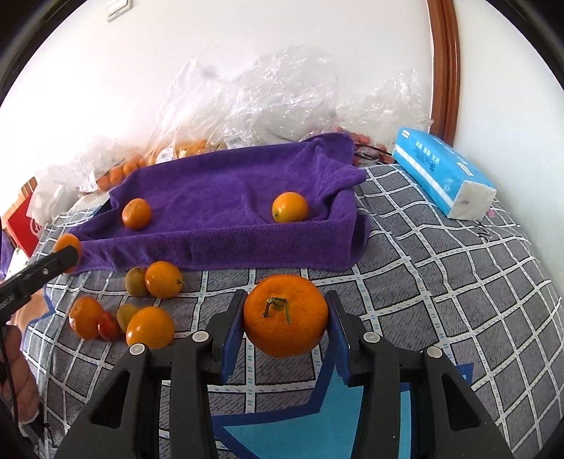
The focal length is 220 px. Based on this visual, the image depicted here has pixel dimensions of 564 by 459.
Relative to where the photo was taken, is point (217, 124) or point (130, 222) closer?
point (130, 222)

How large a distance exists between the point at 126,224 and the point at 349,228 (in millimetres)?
253

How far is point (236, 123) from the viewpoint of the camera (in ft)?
1.073

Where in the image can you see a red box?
(21, 226)

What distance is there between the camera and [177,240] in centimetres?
16.7

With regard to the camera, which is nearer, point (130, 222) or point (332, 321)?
point (332, 321)

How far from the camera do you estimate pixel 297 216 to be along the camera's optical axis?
7.87 inches

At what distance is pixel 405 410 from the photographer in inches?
3.27

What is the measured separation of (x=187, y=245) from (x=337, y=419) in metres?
0.167

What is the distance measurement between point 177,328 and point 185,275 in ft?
0.175

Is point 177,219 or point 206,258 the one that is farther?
point 177,219

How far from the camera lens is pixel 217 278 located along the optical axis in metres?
0.177

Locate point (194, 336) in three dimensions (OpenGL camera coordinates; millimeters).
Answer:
(-35, -36, -72)

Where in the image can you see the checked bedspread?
(440,282)

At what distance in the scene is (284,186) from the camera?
27.4 cm

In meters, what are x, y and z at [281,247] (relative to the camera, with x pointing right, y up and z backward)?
(-0.003, -0.005, -0.168)

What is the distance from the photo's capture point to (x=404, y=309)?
0.132 metres

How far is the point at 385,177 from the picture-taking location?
10.72 inches

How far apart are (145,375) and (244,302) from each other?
58 millimetres

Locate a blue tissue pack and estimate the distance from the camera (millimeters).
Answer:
[444,173], 195 millimeters
